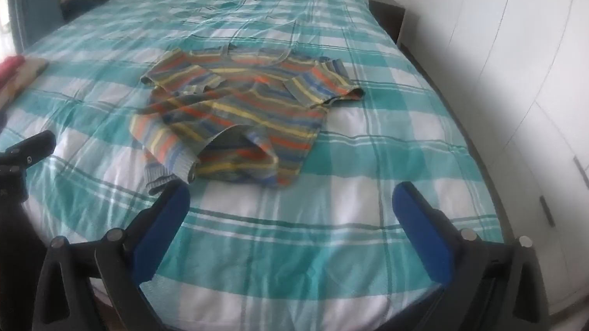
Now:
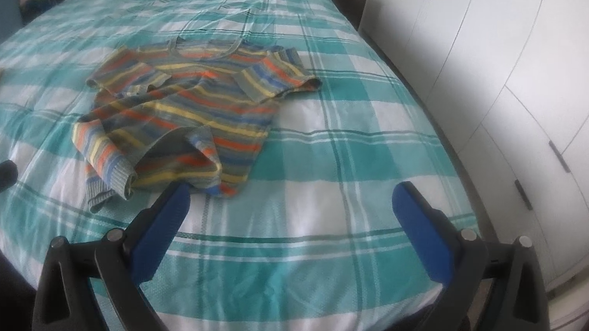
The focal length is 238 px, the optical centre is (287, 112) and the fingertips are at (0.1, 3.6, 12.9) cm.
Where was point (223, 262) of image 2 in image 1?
[273, 244]
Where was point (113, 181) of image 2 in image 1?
[177, 166]
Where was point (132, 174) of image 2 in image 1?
[196, 161]
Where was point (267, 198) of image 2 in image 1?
[315, 190]
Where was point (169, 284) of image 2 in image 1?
[220, 262]
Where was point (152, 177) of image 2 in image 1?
[212, 166]
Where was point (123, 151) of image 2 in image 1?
[185, 142]
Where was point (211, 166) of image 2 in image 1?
[269, 159]
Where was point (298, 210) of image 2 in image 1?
[342, 201]
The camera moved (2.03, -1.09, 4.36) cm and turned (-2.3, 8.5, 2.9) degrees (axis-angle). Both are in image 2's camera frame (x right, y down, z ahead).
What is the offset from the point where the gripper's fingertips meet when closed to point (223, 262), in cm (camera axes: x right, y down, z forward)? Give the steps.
Same point in image 1: (273, 244)
Lens distortion: too large to triangulate
Depth ≈ 20.4 cm
Right of the camera ≈ -6.7 cm
Down from the camera ≈ 15.6 cm
From the fingertips = (right, down, depth) - fingertips = (-6.7, 15.6, 20.4) - (0.1, 3.6, 12.9) = (-6.8, 12.0, 7.5) cm
If I closed now, would that point be between the fingertips? no
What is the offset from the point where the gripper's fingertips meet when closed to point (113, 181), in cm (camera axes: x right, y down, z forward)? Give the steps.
Same point in image 1: (177, 166)
Lens distortion: too large to triangulate
Depth ≈ 20.2 cm
Right of the camera ≈ -19.2 cm
Down from the camera ≈ 7.6 cm
From the fingertips = (right, down, depth) - fingertips = (-19.2, 7.6, 20.2) - (0.1, 3.6, 12.9) = (-19.3, 4.0, 7.3) cm
If I closed now, would that point be between the fingertips? no
